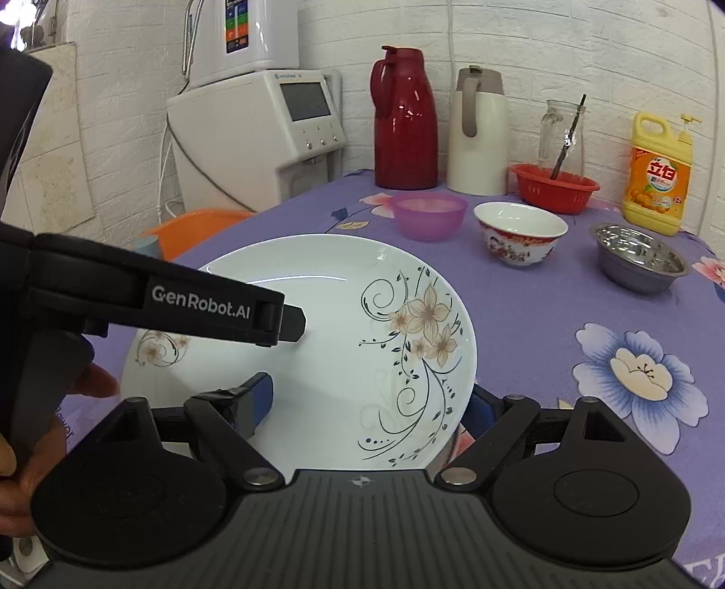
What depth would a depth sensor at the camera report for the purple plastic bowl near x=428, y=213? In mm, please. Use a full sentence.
The purple plastic bowl near x=428, y=213 has a depth from the camera of 391 mm.
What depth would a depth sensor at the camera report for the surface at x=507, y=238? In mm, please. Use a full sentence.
The surface at x=507, y=238 has a depth from the camera of 328 mm.
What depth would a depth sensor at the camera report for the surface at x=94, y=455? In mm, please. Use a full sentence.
The surface at x=94, y=455 has a depth from the camera of 49 mm.
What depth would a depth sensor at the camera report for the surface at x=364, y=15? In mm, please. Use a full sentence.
The surface at x=364, y=15 has a depth from the camera of 635 mm.
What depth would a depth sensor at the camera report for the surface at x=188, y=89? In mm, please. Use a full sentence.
The surface at x=188, y=89 has a depth from the camera of 753 mm.
